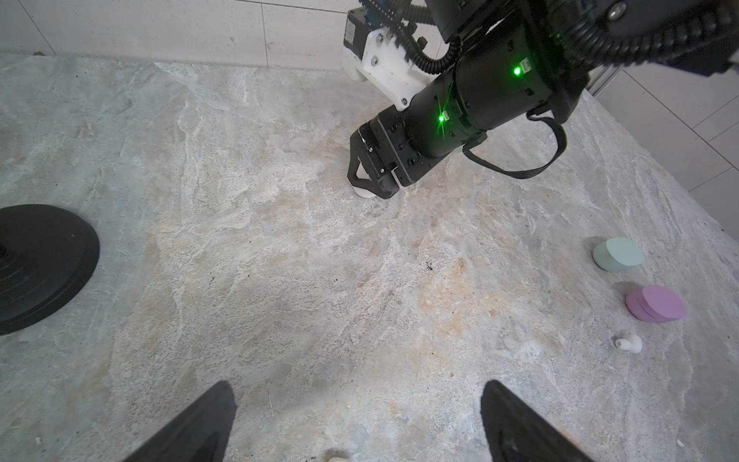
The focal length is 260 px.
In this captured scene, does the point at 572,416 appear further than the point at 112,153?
No

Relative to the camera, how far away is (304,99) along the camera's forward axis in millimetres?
392

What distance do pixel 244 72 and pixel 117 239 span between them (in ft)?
0.959

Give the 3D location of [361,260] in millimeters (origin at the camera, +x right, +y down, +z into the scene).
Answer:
(2, 20, 284)

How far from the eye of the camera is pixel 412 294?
0.904ft

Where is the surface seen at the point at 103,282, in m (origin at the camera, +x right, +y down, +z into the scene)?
(-0.227, 0.034, 0.229)

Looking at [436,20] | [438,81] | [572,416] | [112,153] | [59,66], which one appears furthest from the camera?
[59,66]

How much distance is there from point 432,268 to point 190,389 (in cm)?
24.8

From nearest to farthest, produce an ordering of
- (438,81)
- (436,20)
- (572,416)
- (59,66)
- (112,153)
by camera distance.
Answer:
(436,20) < (438,81) < (572,416) < (112,153) < (59,66)

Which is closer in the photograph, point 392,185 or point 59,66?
point 392,185

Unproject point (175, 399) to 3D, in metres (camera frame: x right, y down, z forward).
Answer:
(-0.142, 0.115, 0.200)

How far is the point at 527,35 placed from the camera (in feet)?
0.512

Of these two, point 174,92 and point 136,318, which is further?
point 174,92

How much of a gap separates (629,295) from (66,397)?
1.866ft

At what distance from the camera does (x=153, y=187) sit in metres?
0.279

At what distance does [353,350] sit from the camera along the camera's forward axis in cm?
23.9

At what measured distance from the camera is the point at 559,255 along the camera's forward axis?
1.110 ft

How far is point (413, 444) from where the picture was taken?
0.700 feet

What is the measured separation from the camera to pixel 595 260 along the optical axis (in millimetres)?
344

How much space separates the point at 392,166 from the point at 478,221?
15.8 cm

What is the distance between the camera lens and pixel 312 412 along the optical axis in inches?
8.33

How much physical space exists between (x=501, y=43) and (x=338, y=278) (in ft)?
0.719

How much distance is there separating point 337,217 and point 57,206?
0.897ft
